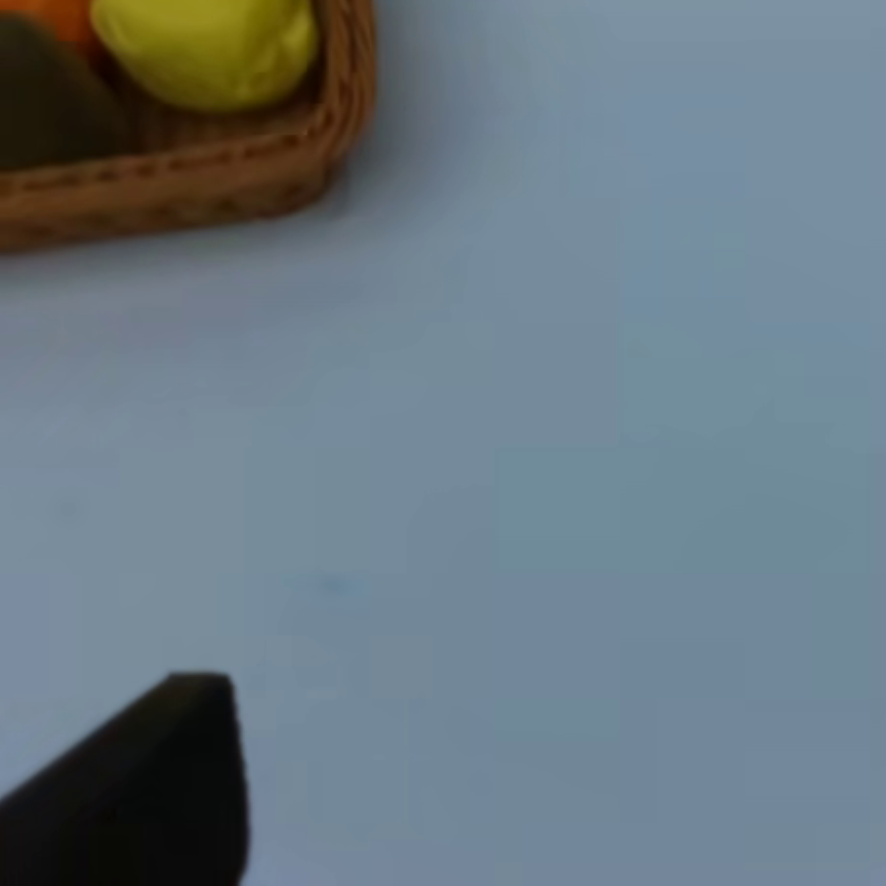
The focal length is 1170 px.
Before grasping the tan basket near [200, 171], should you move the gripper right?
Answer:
no
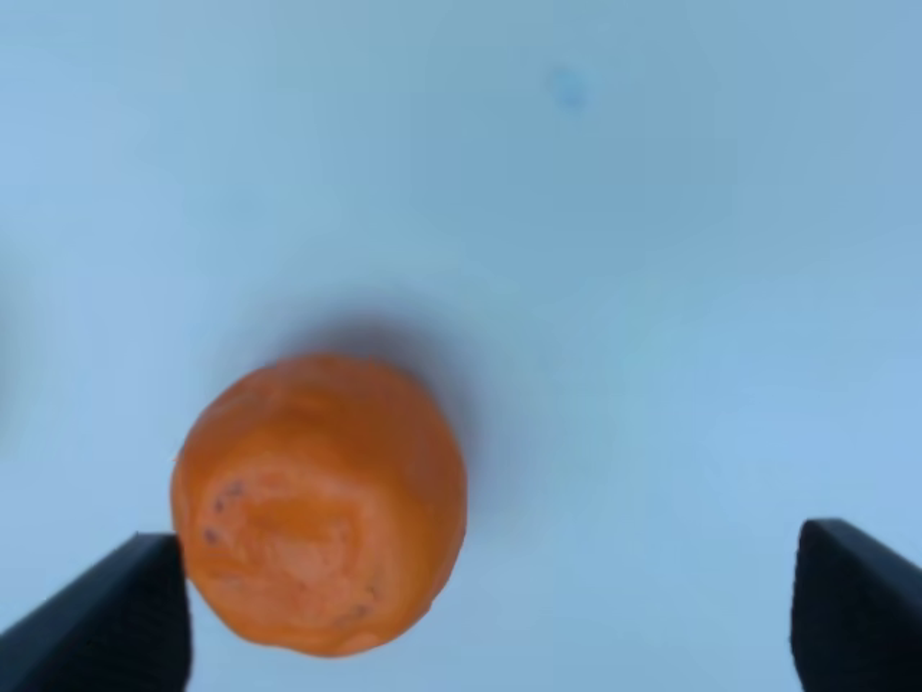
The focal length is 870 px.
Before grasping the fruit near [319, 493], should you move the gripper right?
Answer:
no
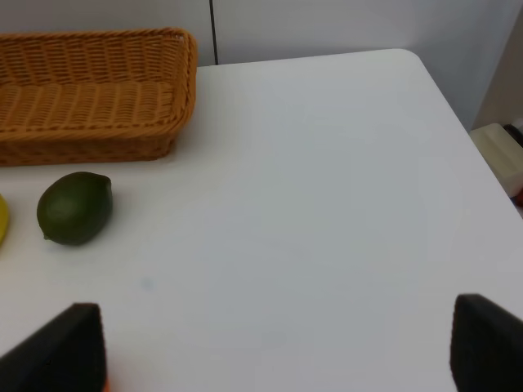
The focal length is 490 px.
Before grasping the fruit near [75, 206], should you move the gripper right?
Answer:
no
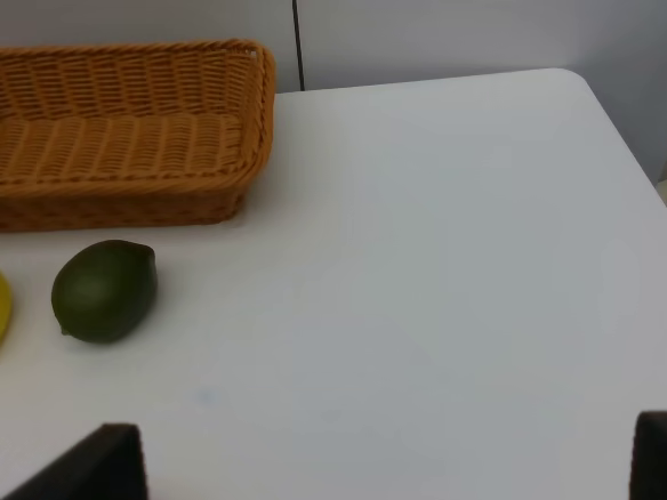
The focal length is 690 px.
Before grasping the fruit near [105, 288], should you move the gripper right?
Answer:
no
